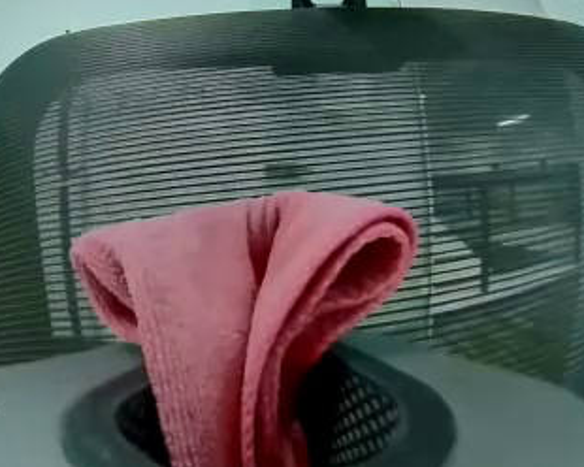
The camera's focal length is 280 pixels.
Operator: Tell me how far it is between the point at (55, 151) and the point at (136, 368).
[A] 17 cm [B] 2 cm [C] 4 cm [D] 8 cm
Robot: [A] 17 cm
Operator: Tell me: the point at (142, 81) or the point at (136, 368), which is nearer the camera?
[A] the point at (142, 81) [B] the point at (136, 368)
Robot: [B] the point at (136, 368)
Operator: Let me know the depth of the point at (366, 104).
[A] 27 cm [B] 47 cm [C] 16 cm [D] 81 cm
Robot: [C] 16 cm
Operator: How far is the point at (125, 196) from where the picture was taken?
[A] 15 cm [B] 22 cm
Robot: [A] 15 cm
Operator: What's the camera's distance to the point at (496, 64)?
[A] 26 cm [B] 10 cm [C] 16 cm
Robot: [C] 16 cm
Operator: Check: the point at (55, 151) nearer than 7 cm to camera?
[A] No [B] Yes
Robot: [A] No
